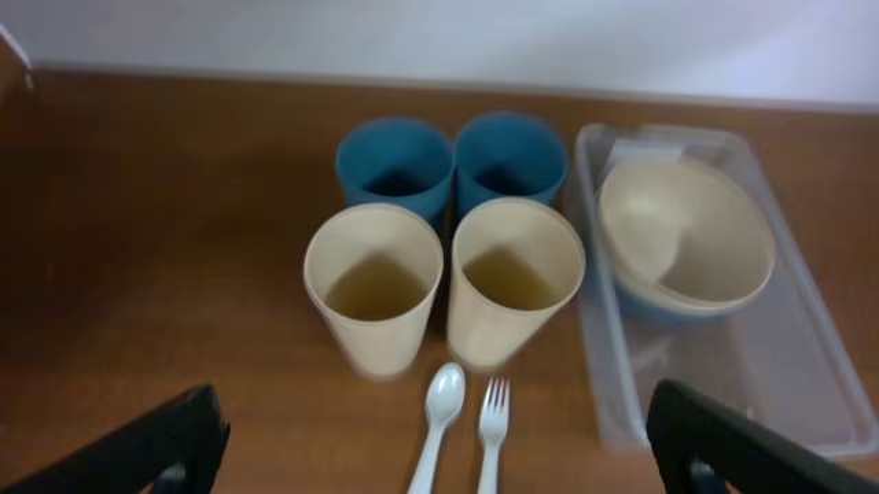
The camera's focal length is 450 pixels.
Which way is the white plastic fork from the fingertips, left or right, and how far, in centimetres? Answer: The side-to-side move that centers the gripper on the white plastic fork is 5.1 centimetres to the right.
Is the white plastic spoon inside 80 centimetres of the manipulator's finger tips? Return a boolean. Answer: true
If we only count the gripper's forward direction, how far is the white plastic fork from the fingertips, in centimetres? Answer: Moving straight along its axis, the tool tip reaches the level of the white plastic fork after 23.5 centimetres.
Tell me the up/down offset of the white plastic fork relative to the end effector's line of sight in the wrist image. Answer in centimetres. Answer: The TCP, moving up or down in the tool frame to center on the white plastic fork, needs to go 24.0 centimetres down.
